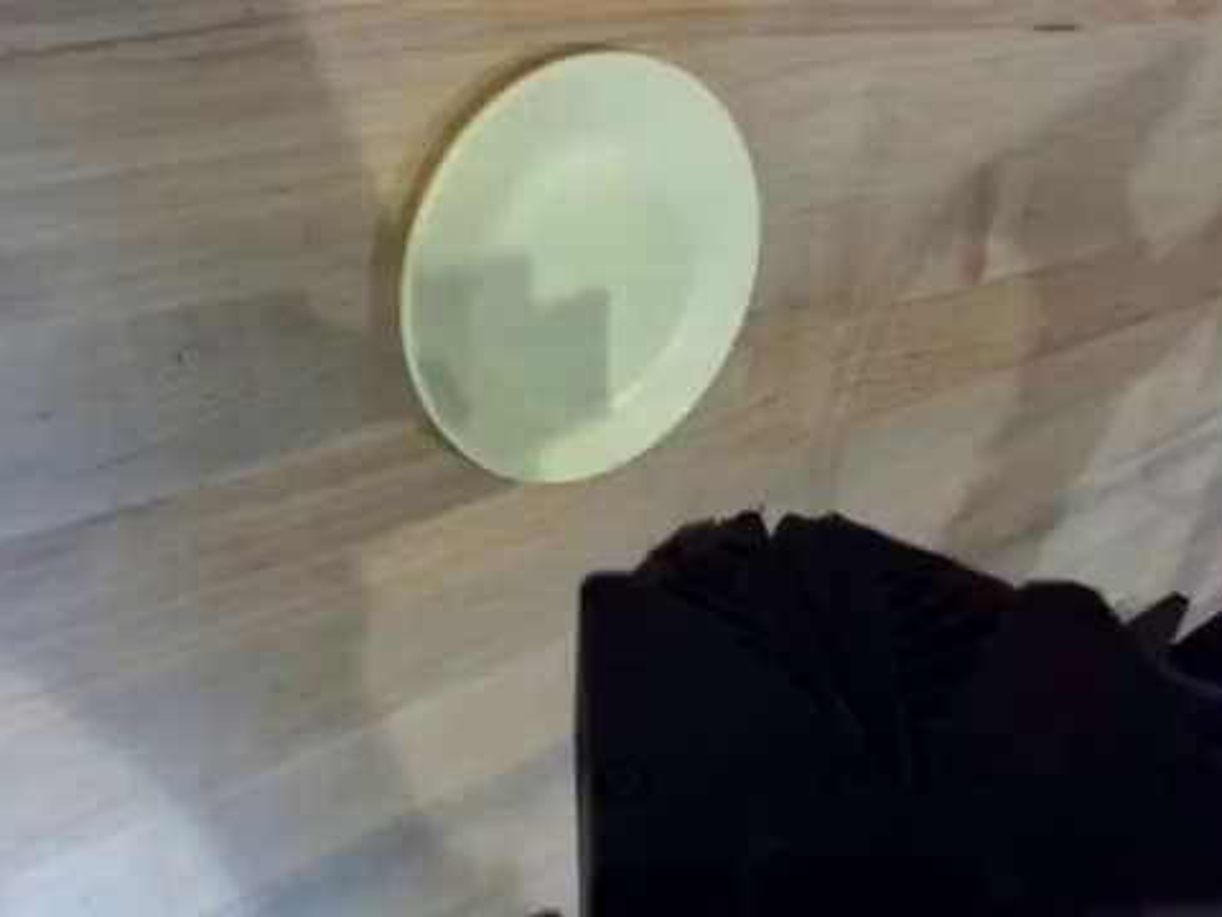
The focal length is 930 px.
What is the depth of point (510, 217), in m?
0.23
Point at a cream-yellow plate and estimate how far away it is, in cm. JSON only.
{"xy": [579, 268], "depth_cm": 24.8}
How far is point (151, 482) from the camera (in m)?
0.21
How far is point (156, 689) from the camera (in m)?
0.23
